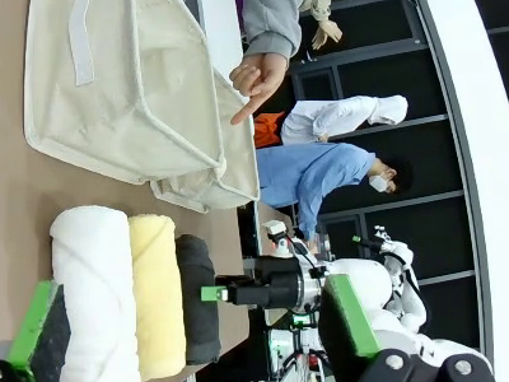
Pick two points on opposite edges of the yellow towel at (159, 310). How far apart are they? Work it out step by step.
True span ≈ 20.8 cm
Edge pixels: (152, 216), (164, 377)
Span in the image = sqrt((164 - 152)^2 + (377 - 216)^2) = 161 px
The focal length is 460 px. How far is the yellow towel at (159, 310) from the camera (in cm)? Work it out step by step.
Distance from the camera = focal length * true span / span in the image = 460 * 20.8 / 161 = 59.4 cm
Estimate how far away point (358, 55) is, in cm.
415.1
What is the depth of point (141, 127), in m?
0.461
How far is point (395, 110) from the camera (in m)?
2.933
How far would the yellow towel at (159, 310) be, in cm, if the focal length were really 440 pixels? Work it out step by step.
Distance from the camera = focal length * true span / span in the image = 440 * 20.8 / 161 = 56.8 cm
